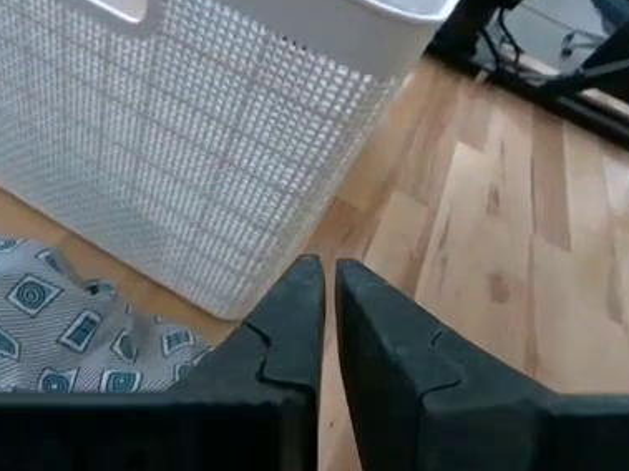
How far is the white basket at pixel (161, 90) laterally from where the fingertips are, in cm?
6.6 to the left
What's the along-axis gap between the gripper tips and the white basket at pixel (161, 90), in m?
0.146
